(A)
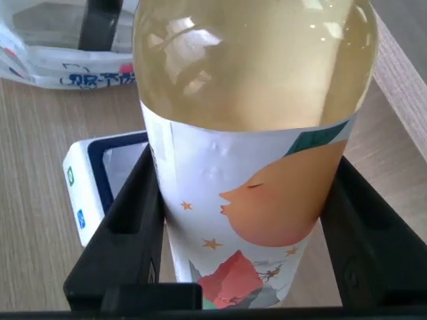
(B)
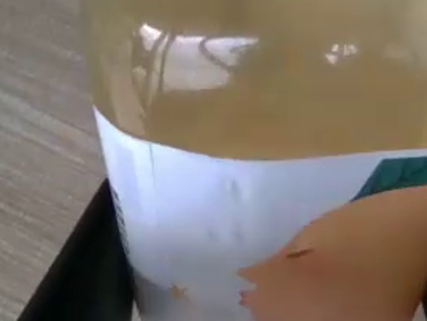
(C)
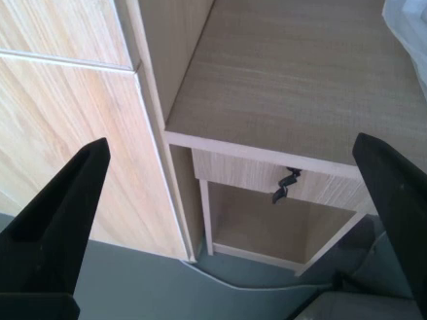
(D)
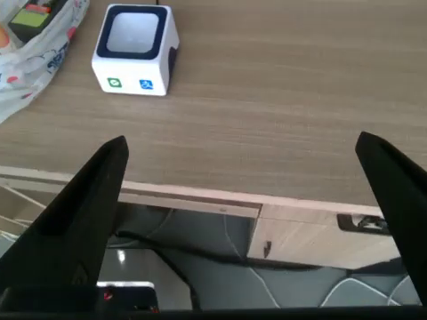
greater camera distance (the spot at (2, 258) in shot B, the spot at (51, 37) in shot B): The spot at (51, 37) in shot B
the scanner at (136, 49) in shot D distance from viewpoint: 15 inches
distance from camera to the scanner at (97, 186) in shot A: 11 inches
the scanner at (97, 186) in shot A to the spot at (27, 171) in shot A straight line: 3 inches
